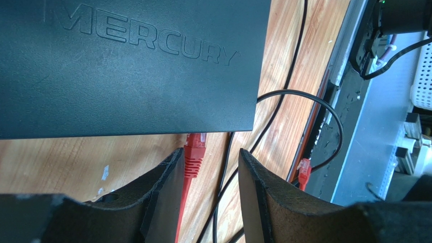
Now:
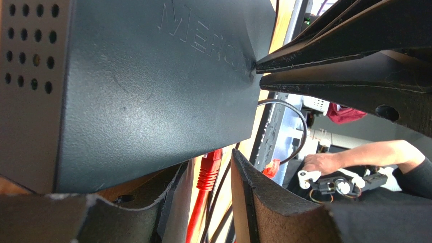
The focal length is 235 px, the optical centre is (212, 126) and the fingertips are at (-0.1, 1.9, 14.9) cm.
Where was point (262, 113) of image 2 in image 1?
[309, 111]
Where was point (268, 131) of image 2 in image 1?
[328, 133]
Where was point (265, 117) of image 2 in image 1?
[320, 117]
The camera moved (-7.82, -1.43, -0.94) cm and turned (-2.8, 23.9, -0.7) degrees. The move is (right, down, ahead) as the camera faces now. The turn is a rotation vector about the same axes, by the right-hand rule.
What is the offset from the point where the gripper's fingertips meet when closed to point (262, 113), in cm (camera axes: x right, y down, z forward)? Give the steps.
Match in image 1: (309, 111)
Lens distortion: small
Corrected for the turn = (309, 111) rotated by (2.8, -23.9, 0.7) degrees = (206, 101)
Shift in x = 206 - 262 = -56 px
Pixels from centre = 206 - 212 = -6 px
Depth = (focal length * move right - pixels from centre * move ahead) / shift = (235 * (-7.82) - (-6) * (-0.94)) / (-56) = (-1837.7 - 5.64) / (-56) = -1843.34 / (-56) = 32.9 cm
Right of the camera = (x - centre x) * depth / focal length = (262 - 212) * 32.9 / 235 = 7.0 cm
Down from the camera = (y - centre y) * depth / focal length = (113 - 126) * 32.9 / 235 = -1.8 cm
From the fingertips = (right, down, depth) - fingertips = (7.0, -1.8, 32.9) - (-0.1, 1.9, 14.9) = (7.1, -3.7, 18.0) cm
Would the fingertips close on that exact spot? no
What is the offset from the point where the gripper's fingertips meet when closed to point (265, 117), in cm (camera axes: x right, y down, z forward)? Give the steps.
Match in image 1: (320, 117)
Lens distortion: small
Corrected for the turn = (320, 117) rotated by (2.8, -23.9, 0.7) degrees = (215, 107)
Shift in x = 215 - 265 = -50 px
Pixels from centre = 215 - 212 = 3 px
Depth = (focal length * move right - pixels from centre * move ahead) / shift = (235 * (-7.82) - 3 * (-0.94)) / (-50) = (-1837.7 - (-2.82)) / (-50) = -1834.88 / (-50) = 36.7 cm
Right of the camera = (x - centre x) * depth / focal length = (265 - 212) * 36.7 / 235 = 8.3 cm
Down from the camera = (y - centre y) * depth / focal length = (117 - 126) * 36.7 / 235 = -1.4 cm
From the fingertips = (right, down, depth) - fingertips = (8.3, -1.4, 36.7) - (-0.1, 1.9, 14.9) = (8.4, -3.3, 21.8) cm
Would the fingertips close on that exact spot? no
